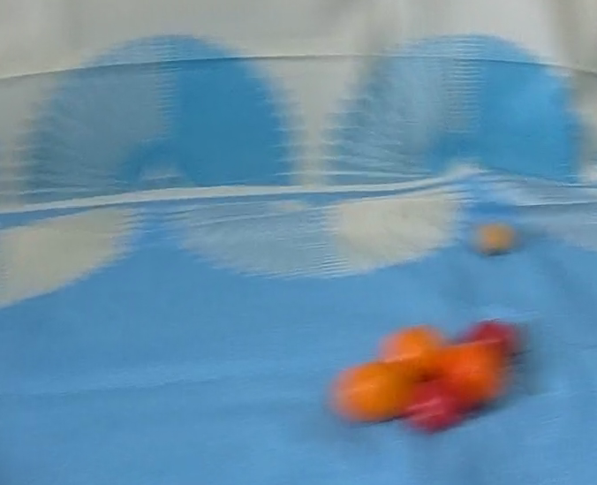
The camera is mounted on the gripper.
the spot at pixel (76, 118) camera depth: 599 mm
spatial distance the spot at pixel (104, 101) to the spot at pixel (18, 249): 158 mm
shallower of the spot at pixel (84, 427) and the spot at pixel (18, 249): The spot at pixel (84, 427)
